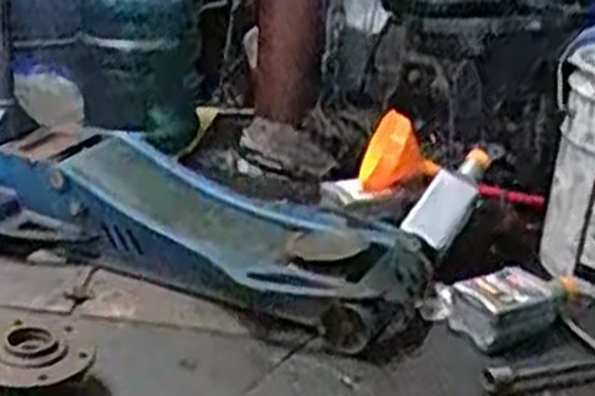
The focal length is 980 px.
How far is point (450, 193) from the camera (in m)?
1.611
